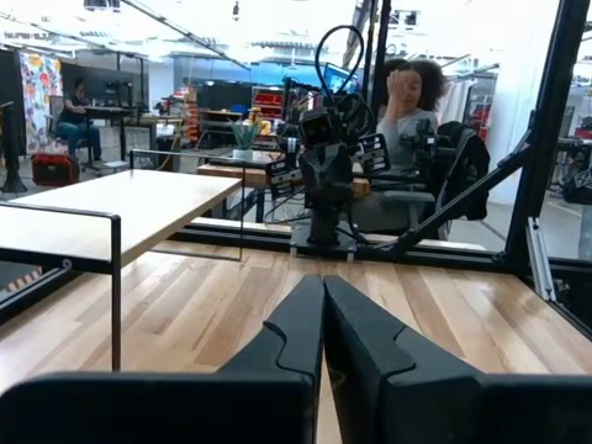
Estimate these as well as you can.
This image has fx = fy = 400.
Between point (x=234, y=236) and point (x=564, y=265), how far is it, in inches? 24.8 in
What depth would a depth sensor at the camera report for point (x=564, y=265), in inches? 29.5 in
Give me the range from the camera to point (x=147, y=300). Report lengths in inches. 21.4 in
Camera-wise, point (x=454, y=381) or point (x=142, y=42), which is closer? point (x=454, y=381)
